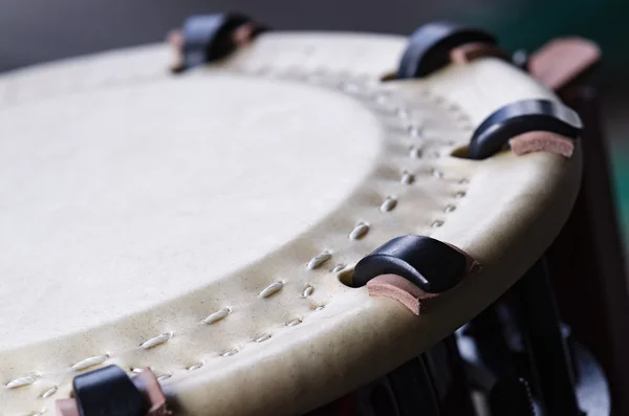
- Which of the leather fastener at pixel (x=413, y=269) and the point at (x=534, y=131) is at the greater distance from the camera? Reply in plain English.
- Out of the leather fastener at pixel (x=413, y=269) and the point at (x=534, y=131), the one further from the camera is the point at (x=534, y=131).
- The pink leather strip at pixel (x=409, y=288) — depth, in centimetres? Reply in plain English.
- The pink leather strip at pixel (x=409, y=288) lies at roughly 42.9 centimetres from the camera.
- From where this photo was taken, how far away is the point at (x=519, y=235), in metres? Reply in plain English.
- The distance between the lens and the point at (x=519, y=235) is 0.462 metres.
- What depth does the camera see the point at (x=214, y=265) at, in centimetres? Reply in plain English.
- The z-distance from the camera to the point at (x=214, y=265) is 46.7 centimetres.
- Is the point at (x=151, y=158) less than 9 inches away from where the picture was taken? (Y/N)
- N
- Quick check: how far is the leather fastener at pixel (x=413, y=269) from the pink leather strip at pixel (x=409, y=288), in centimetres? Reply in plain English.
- Between the leather fastener at pixel (x=413, y=269) and the pink leather strip at pixel (x=409, y=288), the distance is 0.6 centimetres.
